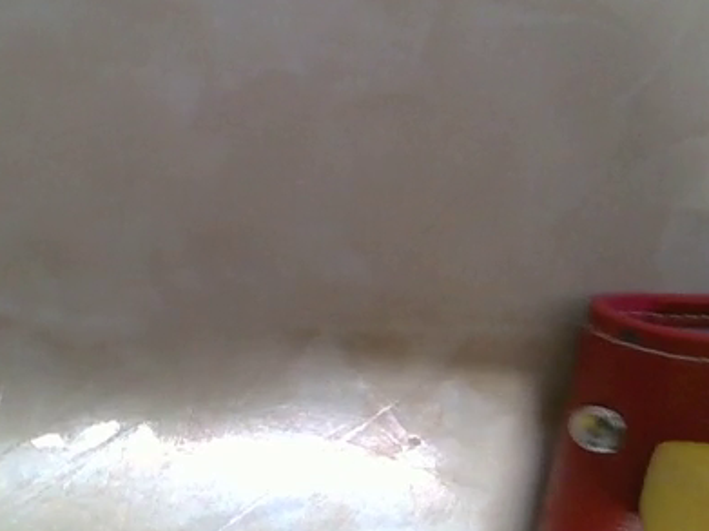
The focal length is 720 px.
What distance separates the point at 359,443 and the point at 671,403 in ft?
0.139

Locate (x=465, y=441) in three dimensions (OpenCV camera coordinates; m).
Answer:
(0.017, 0.027, 0.113)

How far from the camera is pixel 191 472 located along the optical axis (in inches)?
3.97

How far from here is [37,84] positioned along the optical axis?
7.9 cm

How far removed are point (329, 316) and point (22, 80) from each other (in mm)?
50

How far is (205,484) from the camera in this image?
0.335ft

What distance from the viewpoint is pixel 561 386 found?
0.377 feet

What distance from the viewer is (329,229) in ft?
0.313

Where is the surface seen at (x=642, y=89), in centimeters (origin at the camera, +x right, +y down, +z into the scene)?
(4.0, -2.5, 10.3)

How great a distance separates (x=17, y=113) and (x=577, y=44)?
73 mm

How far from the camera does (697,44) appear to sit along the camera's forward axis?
10.3cm

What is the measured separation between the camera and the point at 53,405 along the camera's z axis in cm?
9.2

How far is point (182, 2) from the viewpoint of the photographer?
8.1 centimetres

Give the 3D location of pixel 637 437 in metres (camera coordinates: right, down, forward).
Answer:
(0.037, 0.023, 0.101)

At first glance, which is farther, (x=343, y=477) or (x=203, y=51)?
(x=343, y=477)

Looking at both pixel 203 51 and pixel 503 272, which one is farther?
pixel 503 272

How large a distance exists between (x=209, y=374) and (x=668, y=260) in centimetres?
7.1

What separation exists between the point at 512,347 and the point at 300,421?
0.033 metres

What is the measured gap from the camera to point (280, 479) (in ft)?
0.346

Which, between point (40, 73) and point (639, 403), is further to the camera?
point (639, 403)

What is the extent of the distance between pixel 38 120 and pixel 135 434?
0.044 m
